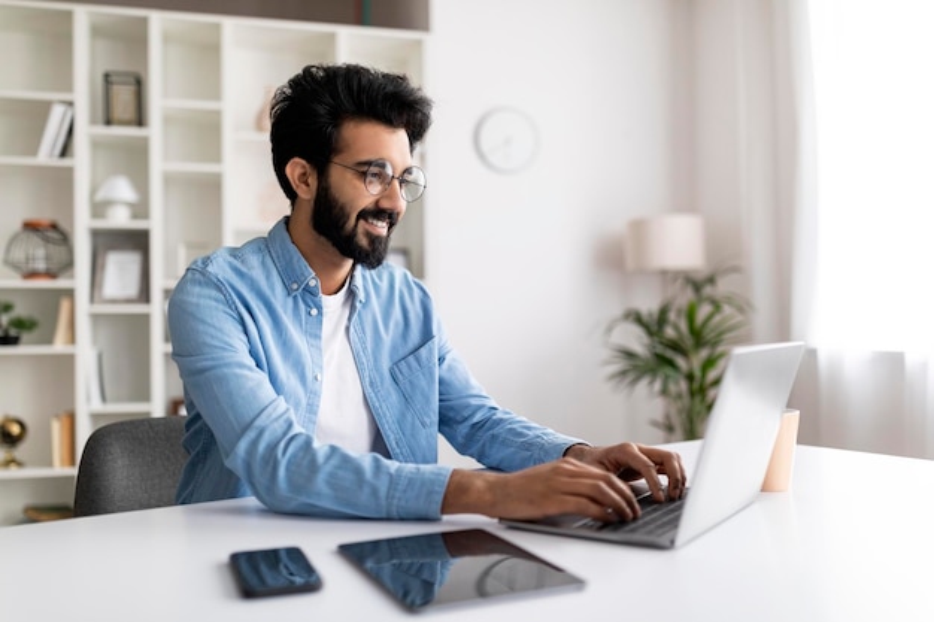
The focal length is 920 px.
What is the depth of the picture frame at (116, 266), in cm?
366.0
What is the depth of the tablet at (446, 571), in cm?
87.8
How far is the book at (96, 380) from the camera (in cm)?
353.9
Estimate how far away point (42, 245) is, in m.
3.643
